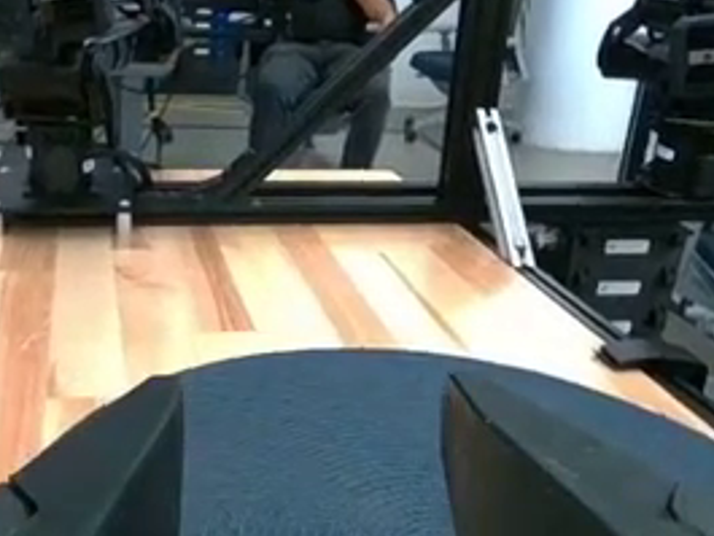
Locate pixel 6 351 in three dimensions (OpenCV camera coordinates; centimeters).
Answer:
(-21.1, 5.0, 50.3)

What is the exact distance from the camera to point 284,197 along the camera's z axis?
78.7 cm

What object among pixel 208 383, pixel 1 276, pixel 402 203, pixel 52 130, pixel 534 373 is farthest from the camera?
pixel 402 203

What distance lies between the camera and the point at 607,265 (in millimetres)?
888

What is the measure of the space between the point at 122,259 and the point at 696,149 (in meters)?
0.56

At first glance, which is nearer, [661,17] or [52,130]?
[52,130]

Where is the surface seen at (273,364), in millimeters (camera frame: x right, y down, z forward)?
(-51, 58, 520)

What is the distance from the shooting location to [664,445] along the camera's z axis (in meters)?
0.48

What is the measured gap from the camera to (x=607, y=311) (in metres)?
0.91

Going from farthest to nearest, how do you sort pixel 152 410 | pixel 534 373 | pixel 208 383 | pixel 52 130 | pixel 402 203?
pixel 402 203
pixel 52 130
pixel 534 373
pixel 208 383
pixel 152 410

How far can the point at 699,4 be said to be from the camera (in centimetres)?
82.9

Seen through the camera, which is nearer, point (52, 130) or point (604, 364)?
point (604, 364)

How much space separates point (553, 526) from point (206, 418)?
1.289ft

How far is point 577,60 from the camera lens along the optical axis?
377.6 centimetres

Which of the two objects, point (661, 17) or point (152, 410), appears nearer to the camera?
point (152, 410)

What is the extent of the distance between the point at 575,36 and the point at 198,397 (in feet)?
11.77

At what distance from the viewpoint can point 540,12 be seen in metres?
3.87

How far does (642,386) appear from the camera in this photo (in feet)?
1.82

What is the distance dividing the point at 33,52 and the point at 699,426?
0.53 m

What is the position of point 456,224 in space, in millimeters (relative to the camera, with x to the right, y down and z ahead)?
(88, -40, 827)

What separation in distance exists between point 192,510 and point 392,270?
34.4cm

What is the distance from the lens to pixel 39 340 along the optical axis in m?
0.52

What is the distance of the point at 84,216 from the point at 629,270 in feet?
1.73
